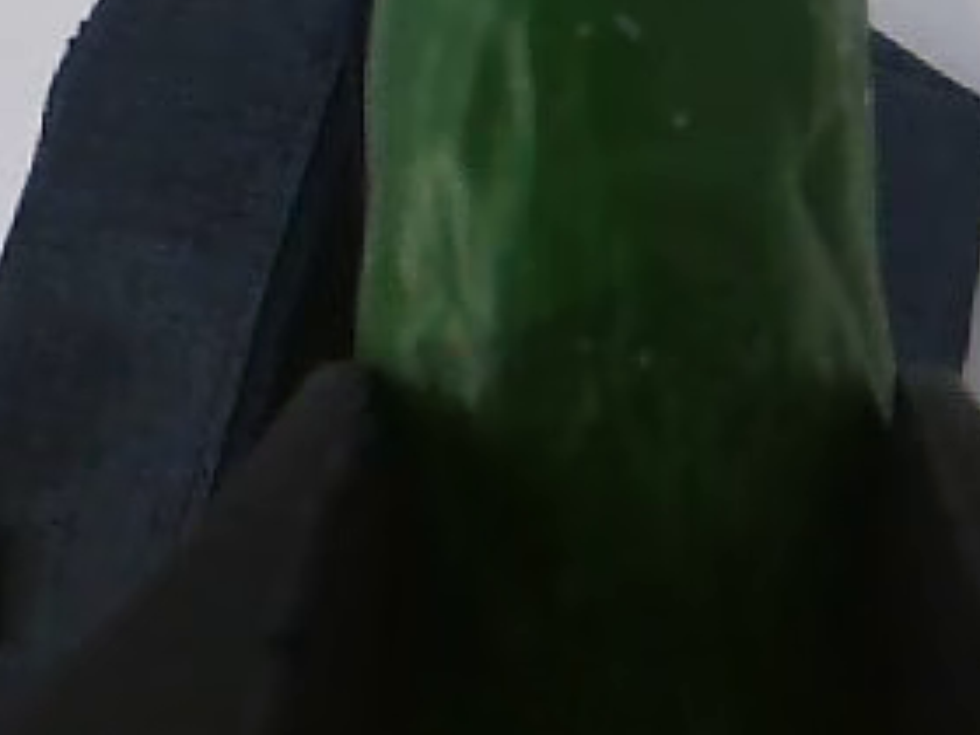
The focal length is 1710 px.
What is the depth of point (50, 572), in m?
0.285
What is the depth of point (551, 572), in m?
0.103
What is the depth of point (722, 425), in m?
0.103
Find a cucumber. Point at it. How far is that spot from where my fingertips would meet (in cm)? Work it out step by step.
Where the fingertips would meet: at (632, 485), depth ~ 12.1 cm
Cucumber: at (621, 278), depth ~ 10.3 cm
Forward = object depth - fingertip depth = 10.3 - 12.1 = -1.8 cm
Right of the fingertips ~ 0.0 cm
Down from the fingertips ~ -1.6 cm
Straight-line distance = sqrt(forward**2 + right**2 + down**2) = sqrt((-1.8)**2 + 0.0**2 + (-1.6)**2) = 2.4 cm
